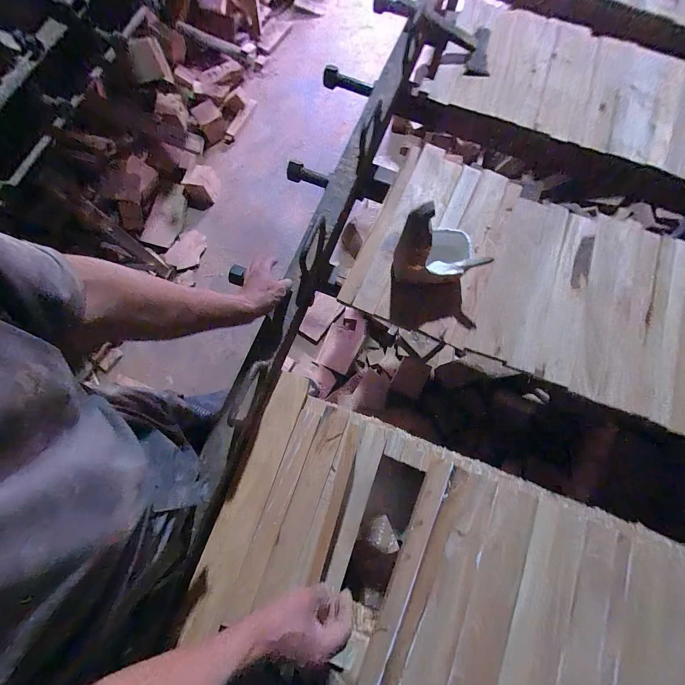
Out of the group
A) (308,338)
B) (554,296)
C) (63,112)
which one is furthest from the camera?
(308,338)

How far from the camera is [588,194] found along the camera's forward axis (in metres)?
1.37

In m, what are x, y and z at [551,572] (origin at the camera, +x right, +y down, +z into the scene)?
(0.408, 0.449, 0.585)

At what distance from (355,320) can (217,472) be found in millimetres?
957

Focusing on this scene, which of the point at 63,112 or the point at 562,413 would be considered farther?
the point at 562,413

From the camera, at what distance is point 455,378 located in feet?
3.86

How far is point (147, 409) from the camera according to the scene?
0.48m

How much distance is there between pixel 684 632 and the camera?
53.7cm

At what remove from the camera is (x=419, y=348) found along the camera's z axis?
4.007 feet

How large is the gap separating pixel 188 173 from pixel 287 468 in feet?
5.60

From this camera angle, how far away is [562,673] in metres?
0.54

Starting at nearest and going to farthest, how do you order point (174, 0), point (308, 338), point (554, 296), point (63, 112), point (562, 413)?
1. point (554, 296)
2. point (63, 112)
3. point (562, 413)
4. point (308, 338)
5. point (174, 0)

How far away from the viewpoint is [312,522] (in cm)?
56.9

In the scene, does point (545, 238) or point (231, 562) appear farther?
point (545, 238)

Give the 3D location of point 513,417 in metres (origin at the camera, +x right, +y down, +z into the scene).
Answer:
(0.628, 0.277, 1.100)

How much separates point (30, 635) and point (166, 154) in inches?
75.71

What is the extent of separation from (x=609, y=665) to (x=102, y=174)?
2.09m

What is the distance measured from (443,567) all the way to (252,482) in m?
0.40

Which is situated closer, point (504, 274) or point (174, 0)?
point (504, 274)

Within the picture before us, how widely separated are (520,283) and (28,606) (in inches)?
34.08

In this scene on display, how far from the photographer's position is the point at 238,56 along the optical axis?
1936 millimetres

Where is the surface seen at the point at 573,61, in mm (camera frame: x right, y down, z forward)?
(647, -787, 837)

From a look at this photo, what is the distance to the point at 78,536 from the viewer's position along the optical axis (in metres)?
0.23
